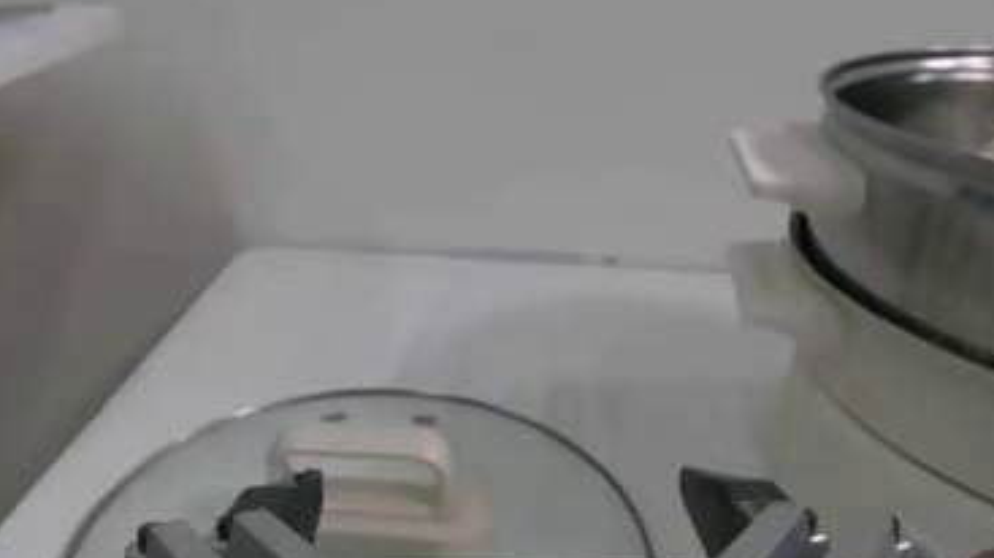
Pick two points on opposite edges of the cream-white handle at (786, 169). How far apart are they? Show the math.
Physical size ~ 4.6 cm
Endpoints: (740, 169), (857, 169)
Size in the image = 857 - 740 = 117 px
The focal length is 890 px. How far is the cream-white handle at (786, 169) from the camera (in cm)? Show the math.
Distance = focal length * physical size / size in the image = 890 * 4.6 / 117 = 35.0 cm
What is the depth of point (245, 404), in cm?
55.8
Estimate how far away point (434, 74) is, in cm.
71.5
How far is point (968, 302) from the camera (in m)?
0.317
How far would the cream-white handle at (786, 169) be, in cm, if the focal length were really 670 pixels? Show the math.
Distance = focal length * physical size / size in the image = 670 * 4.6 / 117 = 26.3 cm
